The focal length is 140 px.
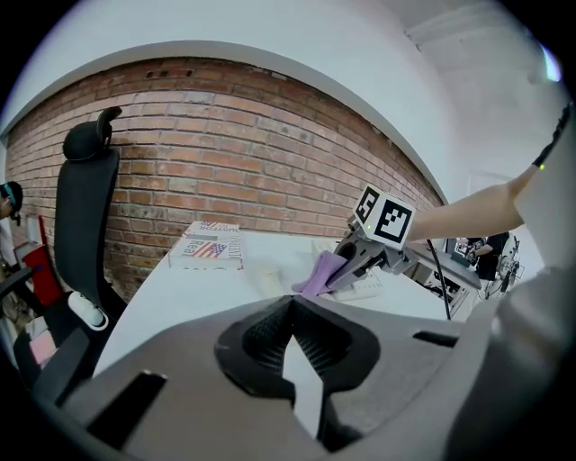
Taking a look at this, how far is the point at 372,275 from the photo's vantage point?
1.108ft

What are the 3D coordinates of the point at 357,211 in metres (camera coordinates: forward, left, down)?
(0.228, -0.123, -0.033)

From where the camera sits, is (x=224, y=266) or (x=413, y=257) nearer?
(x=413, y=257)

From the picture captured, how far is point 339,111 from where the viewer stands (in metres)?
0.528

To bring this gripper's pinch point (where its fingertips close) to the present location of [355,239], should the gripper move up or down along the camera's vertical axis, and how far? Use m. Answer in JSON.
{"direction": "up", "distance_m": 0.035}

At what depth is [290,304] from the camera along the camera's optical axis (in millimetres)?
98

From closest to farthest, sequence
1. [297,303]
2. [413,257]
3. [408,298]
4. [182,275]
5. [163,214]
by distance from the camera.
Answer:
1. [297,303]
2. [413,257]
3. [182,275]
4. [408,298]
5. [163,214]

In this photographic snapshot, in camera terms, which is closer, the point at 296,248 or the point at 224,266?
the point at 224,266

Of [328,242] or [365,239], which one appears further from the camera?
[328,242]

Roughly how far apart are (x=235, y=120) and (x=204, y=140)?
5.52 inches

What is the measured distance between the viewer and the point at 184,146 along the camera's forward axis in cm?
38.4

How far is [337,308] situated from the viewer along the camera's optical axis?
84 millimetres

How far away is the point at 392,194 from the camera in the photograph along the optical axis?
84.5 centimetres

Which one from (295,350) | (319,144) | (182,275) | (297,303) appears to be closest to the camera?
(297,303)

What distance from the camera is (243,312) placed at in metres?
0.078

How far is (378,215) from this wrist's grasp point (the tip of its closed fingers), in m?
0.145

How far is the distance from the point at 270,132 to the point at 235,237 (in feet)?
1.408

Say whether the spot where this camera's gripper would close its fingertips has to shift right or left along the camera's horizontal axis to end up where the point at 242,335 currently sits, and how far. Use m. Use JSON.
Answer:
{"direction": "left", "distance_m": 0.030}

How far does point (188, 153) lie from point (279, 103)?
1.357 ft

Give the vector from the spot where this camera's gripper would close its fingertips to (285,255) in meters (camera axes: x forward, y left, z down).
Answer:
(0.332, 0.019, 0.031)

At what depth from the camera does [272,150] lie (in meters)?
0.504

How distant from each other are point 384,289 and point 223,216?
620 mm

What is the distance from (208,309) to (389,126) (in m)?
1.002

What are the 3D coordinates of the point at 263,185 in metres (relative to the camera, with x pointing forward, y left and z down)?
(0.539, 0.107, -0.180)

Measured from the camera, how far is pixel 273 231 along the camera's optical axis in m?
0.619

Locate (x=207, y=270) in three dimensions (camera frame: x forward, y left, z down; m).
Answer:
(0.275, 0.185, 0.093)

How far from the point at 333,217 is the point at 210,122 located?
0.709 m
